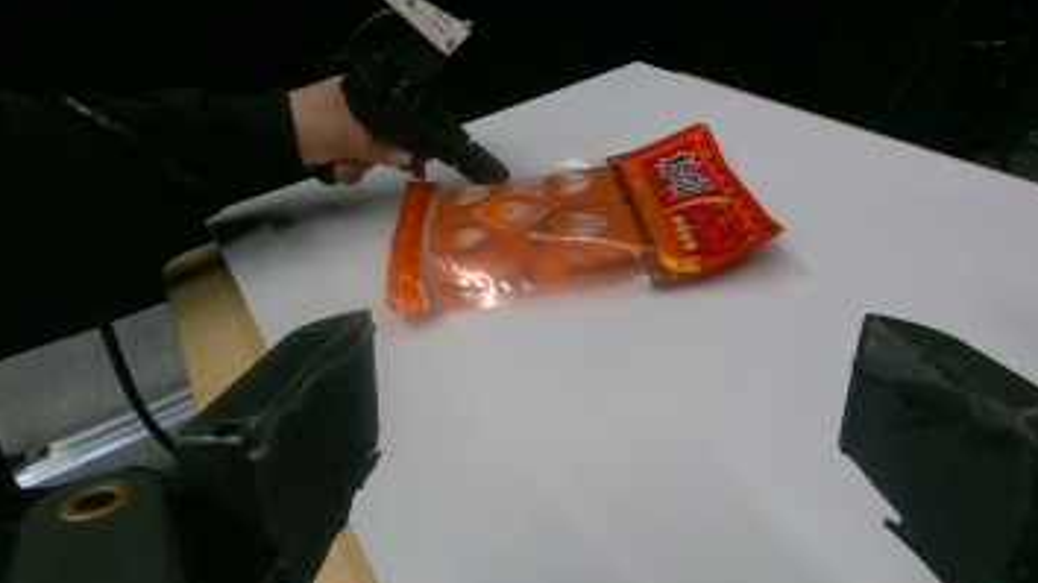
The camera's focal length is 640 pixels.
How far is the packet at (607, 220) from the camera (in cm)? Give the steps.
Actual span: about 24.4 cm
Endpoints: (392, 265), (748, 191)
Apparent span = sqrt((748 - 392)^2 + (265 - 191)^2) = 364 px
Distance from the camera = focal length * actual span / apparent span = 640 * 24.4 / 364 = 42.9 cm
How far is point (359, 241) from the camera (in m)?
0.50
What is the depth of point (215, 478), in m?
0.06
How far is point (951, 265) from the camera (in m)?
0.39
